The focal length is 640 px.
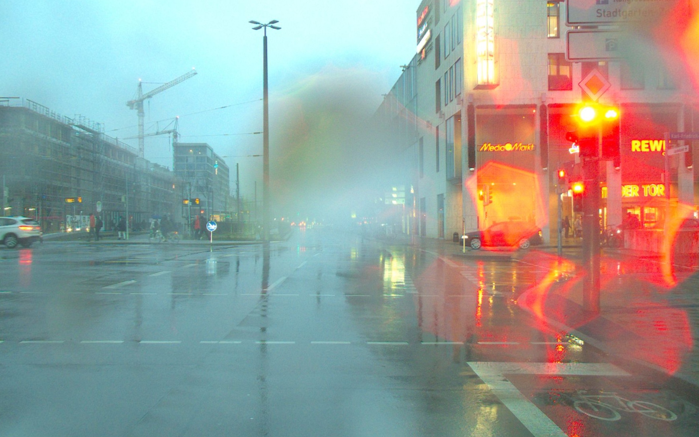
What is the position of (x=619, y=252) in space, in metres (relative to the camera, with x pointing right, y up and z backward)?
(10.72, -1.29, -25.63)

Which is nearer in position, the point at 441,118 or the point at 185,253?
the point at 185,253

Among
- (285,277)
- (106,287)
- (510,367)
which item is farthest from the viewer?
(285,277)

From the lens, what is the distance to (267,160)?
45536 mm

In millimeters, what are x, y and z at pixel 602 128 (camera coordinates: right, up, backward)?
(19122, 6462, -48693)

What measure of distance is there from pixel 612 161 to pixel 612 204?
2.90 metres

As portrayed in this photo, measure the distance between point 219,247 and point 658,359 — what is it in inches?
1347

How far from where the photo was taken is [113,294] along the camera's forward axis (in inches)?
493

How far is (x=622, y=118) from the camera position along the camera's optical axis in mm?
45418

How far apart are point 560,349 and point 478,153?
42.1 m

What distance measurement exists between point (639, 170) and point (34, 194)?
52190 millimetres

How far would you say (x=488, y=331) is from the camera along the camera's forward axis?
8.91m

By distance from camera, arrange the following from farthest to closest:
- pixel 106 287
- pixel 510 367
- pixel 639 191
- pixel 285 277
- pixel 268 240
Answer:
pixel 639 191, pixel 268 240, pixel 285 277, pixel 106 287, pixel 510 367

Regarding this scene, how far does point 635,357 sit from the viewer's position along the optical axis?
719 centimetres

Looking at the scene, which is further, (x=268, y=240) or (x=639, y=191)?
(x=639, y=191)

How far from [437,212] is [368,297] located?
9.45 m

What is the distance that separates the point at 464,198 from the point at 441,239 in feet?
36.8

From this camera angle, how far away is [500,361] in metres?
6.84

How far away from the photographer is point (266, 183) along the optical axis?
4547cm

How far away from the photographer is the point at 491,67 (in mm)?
10993

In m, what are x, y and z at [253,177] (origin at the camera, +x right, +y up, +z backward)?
(-5.92, 2.37, -39.52)

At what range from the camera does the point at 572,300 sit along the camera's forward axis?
38.1 feet
